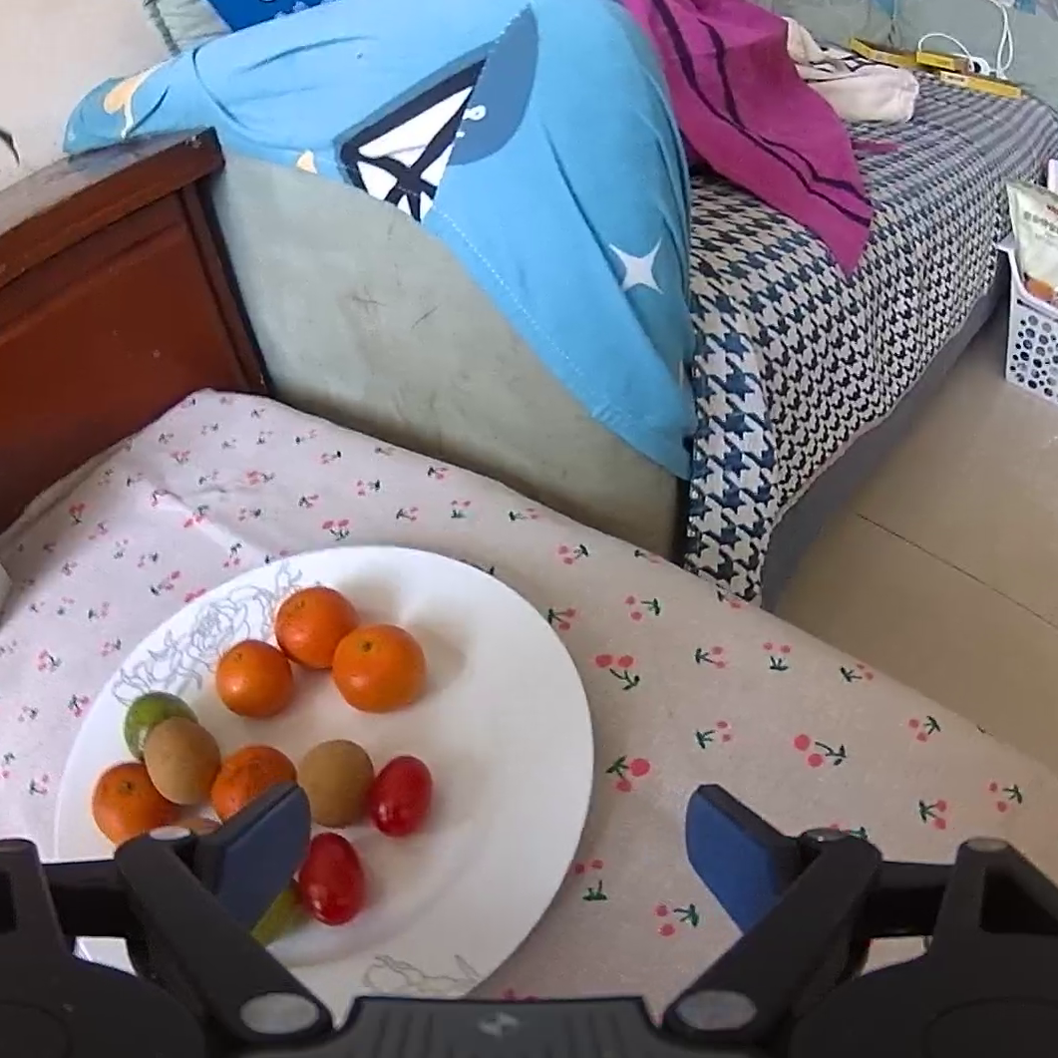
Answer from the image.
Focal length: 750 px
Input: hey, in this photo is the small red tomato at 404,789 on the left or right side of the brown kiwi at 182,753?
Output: Right.
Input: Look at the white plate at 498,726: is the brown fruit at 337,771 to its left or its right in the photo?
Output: Left.
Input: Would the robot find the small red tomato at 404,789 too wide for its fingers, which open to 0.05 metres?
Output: No.
